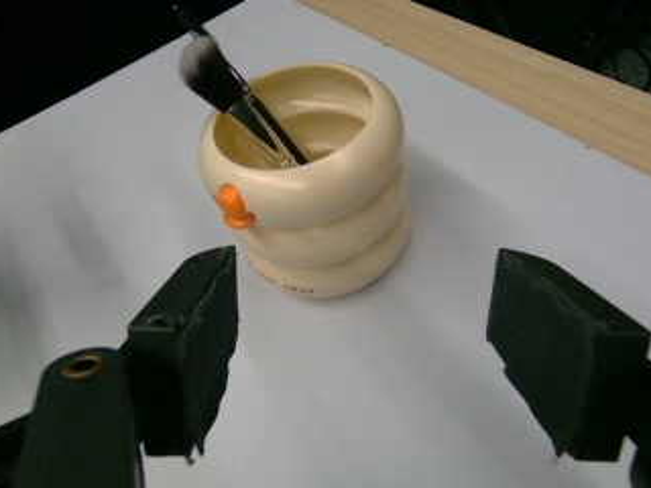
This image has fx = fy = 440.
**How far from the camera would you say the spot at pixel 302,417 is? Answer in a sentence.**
In this image, the depth of the spot at pixel 302,417 is roughly 22.4 cm.

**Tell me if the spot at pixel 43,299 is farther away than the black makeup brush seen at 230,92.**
yep

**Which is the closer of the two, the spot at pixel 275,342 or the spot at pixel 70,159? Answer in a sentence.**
Between the spot at pixel 275,342 and the spot at pixel 70,159, the one more in the foreground is the spot at pixel 275,342.

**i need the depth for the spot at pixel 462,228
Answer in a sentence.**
From the viewpoint of this photo, the spot at pixel 462,228 is 27.2 cm away.

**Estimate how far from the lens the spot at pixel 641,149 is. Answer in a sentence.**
Judging by eye, the spot at pixel 641,149 is 31.2 cm from the camera.

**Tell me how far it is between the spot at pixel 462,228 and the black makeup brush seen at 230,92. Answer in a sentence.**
The actual distance between the spot at pixel 462,228 and the black makeup brush seen at 230,92 is close to 15.6 cm.

